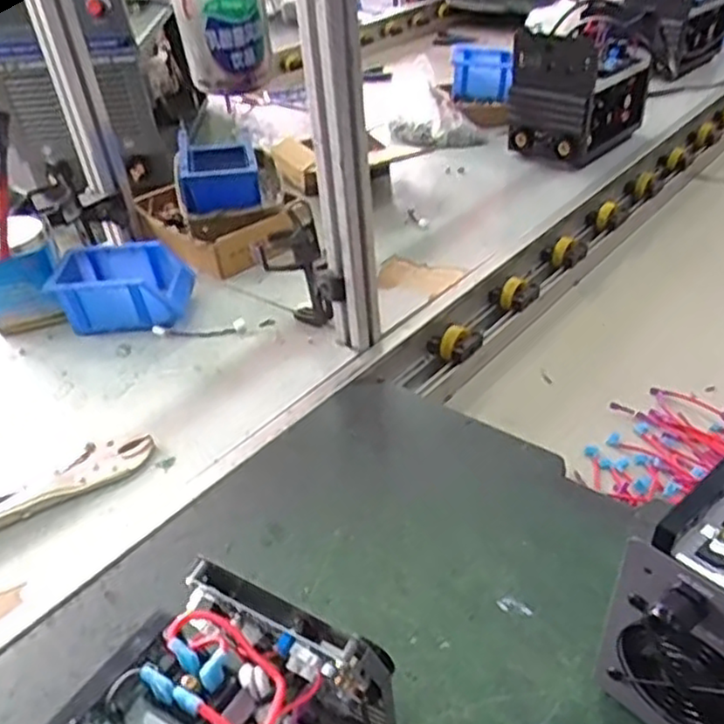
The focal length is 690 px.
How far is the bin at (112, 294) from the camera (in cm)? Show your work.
Edges: (46, 288), (195, 275)
Physical size ≈ 18.9 cm
Size in pixels = √((195 - 46)² + (288 - 275)²) = 150 px
Distance from the camera = focal length · physical size / size in pixels = 690 · 18.9 / 150 = 86.9 cm
